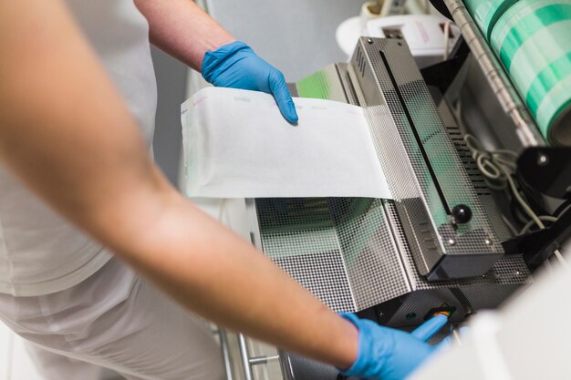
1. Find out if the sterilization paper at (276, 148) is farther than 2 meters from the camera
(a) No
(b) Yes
a
